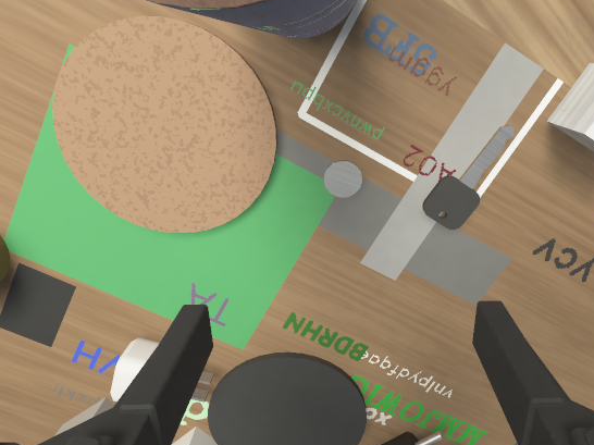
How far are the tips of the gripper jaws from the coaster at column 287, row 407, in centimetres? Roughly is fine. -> approximately 17 cm
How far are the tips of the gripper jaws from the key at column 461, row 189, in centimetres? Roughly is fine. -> approximately 11 cm
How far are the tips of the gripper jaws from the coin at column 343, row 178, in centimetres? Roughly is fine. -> approximately 10 cm
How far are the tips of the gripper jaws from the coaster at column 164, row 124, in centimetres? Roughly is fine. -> approximately 13 cm
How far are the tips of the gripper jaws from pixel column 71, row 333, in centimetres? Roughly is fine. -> approximately 19 cm
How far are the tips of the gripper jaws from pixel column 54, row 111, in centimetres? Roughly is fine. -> approximately 16 cm
